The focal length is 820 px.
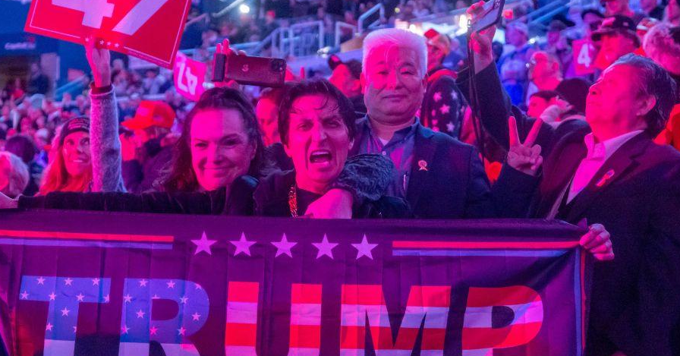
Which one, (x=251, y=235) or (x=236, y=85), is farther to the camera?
(x=236, y=85)

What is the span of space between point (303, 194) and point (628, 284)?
1176 millimetres

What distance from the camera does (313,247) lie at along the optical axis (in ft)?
8.36

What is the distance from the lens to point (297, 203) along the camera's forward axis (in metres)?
2.68

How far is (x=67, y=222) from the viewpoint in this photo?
2.52 meters

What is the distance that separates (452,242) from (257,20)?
2138 centimetres

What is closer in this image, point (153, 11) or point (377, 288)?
point (377, 288)

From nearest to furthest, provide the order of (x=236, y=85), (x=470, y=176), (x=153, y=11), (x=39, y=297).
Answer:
(x=39, y=297), (x=470, y=176), (x=153, y=11), (x=236, y=85)

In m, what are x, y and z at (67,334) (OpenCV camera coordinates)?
(-0.83, 0.48, 2.47)

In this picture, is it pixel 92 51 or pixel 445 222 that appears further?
pixel 92 51

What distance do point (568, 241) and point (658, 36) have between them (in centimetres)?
212

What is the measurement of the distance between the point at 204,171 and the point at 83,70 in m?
23.5

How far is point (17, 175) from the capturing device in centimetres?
491

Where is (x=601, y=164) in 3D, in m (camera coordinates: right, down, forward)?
(0.98, -0.05, 3.11)

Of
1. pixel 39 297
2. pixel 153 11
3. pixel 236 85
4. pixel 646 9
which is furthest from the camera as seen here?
pixel 646 9

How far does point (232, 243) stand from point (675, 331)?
6.51ft

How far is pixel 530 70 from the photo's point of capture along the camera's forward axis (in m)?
7.21

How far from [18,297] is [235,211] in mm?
739

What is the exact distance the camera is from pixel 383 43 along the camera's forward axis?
3182mm

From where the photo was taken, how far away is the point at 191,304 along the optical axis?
8.23 feet

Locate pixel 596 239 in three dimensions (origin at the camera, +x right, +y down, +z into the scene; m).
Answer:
(0.78, 0.19, 2.52)

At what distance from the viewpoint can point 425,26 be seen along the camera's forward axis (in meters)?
15.4

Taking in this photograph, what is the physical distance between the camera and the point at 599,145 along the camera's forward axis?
3.17 metres
